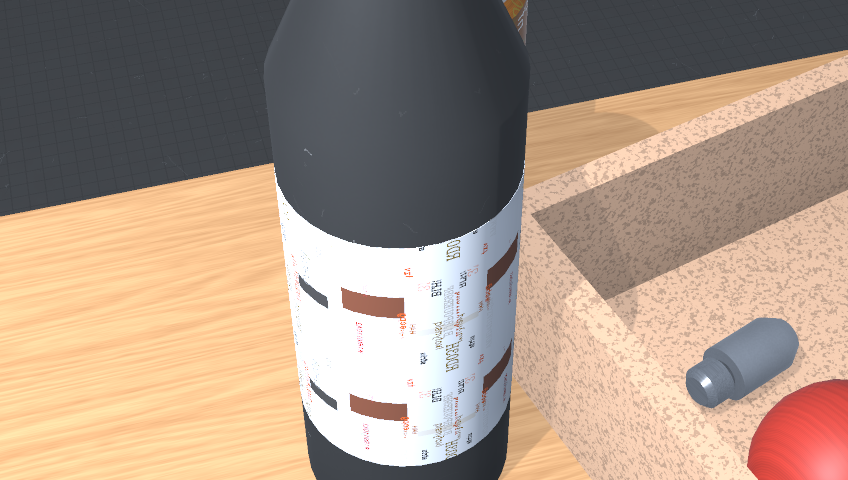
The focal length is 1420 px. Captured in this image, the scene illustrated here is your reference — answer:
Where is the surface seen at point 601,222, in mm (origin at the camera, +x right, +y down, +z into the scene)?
(68, -7, 547)

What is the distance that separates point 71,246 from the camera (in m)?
0.613

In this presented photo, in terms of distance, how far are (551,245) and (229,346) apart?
146mm

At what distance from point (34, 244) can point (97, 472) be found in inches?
4.93

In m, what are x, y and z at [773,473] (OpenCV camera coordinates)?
(0.115, 0.077, 0.470)

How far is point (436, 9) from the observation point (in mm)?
367

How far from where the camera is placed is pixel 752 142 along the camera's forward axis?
56.4 cm

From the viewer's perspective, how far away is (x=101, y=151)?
6.569 feet

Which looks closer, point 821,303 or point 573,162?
point 821,303

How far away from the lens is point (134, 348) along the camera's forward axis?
0.574 metres

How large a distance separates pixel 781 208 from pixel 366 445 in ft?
0.754

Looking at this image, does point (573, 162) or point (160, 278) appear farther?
point (573, 162)

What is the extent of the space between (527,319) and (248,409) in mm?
115

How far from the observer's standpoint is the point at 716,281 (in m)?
0.592

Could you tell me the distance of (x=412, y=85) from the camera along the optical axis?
14.67 inches

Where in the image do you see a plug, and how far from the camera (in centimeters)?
[742,362], 53.6 centimeters

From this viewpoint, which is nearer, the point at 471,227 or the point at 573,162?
the point at 471,227

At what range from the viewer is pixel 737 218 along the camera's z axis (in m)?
0.596
